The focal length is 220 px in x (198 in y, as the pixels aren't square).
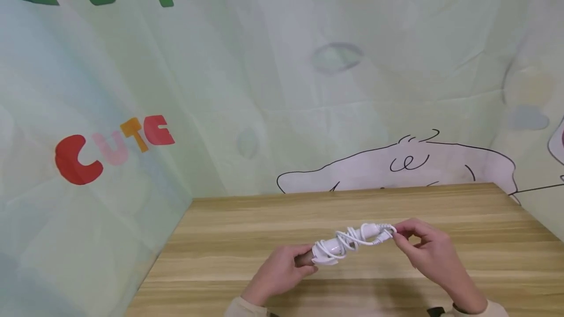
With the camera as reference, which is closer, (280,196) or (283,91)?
(283,91)

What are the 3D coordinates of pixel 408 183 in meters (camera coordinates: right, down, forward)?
(0.377, 0.090, 0.690)

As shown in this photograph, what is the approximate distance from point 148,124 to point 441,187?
87.9cm

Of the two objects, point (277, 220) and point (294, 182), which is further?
point (294, 182)

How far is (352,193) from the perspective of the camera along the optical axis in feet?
2.342

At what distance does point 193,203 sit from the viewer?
733mm

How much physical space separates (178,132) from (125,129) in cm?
12.5

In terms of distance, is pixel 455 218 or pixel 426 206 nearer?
pixel 455 218

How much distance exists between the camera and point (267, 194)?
0.742 meters

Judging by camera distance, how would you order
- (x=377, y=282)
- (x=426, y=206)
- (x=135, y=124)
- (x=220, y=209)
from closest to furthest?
(x=377, y=282) → (x=135, y=124) → (x=426, y=206) → (x=220, y=209)

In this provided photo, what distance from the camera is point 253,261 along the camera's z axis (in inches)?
20.64

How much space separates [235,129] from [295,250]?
0.377 metres

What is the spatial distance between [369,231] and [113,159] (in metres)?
0.555

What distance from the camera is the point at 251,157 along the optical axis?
65.1 centimetres

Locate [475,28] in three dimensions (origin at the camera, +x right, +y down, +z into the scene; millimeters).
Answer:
(368, -288, 428)

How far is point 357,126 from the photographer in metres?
0.576

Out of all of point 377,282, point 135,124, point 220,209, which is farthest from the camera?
point 220,209

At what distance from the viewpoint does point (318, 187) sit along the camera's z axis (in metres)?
0.717

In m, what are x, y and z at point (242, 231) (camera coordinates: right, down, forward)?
(-0.134, 0.228, 0.607)

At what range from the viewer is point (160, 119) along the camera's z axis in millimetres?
578

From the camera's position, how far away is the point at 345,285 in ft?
1.529

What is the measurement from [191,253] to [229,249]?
101 millimetres

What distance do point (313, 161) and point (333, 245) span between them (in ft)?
0.976
